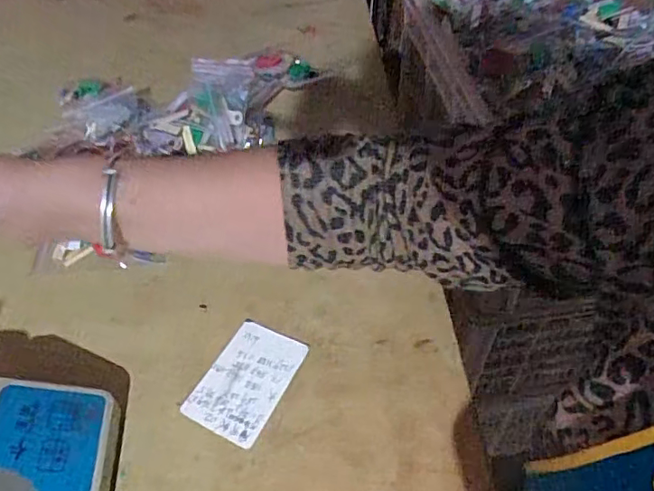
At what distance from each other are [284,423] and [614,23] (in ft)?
1.94

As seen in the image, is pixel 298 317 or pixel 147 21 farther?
pixel 147 21

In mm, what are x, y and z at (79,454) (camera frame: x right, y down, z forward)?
(-154, 130, 348)

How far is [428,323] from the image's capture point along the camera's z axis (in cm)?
44.7

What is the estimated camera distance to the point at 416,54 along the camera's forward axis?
0.70 m

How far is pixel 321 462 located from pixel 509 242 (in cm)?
19.6

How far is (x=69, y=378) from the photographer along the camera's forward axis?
42.4 centimetres

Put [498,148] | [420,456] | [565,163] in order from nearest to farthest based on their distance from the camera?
[565,163]
[498,148]
[420,456]

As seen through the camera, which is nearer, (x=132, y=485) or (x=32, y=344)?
(x=132, y=485)

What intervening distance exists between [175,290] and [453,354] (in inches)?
9.26

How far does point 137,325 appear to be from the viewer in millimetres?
454

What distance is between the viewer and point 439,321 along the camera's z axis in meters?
0.45

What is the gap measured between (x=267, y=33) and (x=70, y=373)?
610mm

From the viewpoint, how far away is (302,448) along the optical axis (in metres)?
0.39

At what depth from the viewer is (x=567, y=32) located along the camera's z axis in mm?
636

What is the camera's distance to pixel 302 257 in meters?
0.37

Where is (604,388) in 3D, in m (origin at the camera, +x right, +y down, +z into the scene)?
(0.135, 0.069, 0.269)

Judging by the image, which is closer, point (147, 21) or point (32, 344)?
point (32, 344)

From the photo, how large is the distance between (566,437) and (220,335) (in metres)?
0.26

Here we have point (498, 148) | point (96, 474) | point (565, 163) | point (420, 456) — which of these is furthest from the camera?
point (420, 456)

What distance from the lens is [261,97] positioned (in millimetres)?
632

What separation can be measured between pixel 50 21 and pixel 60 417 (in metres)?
0.62

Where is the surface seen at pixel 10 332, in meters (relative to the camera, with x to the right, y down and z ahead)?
(-0.256, 0.070, 0.450)
